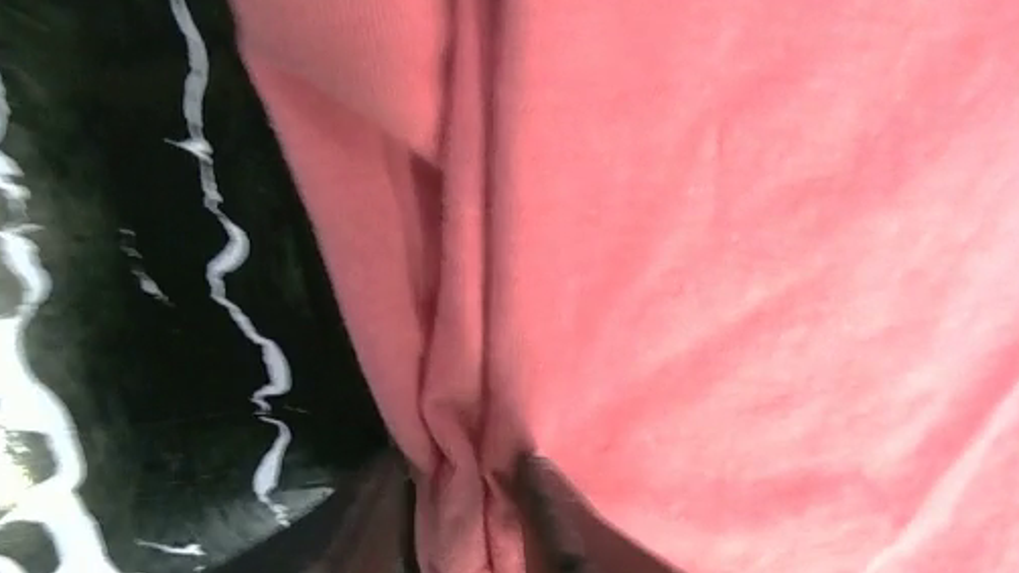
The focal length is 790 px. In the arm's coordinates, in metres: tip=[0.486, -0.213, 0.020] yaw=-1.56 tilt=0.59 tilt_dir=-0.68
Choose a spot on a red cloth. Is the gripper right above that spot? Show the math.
Red cloth: pixel (701, 177)
Spot straight below the gripper: (453, 471)
Offset right in the image: about 0.034 m
Offset up in the image: about 0.056 m
Image right, in the arm's axes = (cos(yaw), sin(yaw)) = (cos(-1.56), sin(-1.56)) = (0.011, -1.000)
Image up, in the arm's axes = (-sin(yaw), cos(yaw)) = (1.000, 0.011)
Move = offset right * image right + offset up * image up = 0.034 * (0.011, -1.000) + 0.056 * (1.000, 0.011) = (0.056, -0.033) m
Target = tip + move = (0.486, -0.213) + (0.056, -0.033) = (0.542, -0.246) m
Length of the move = sqrt(0.056^2 + (-0.033)^2) = 0.065 m
Lined up (within 0.02 m)? 0.065 >= 0.02, so no
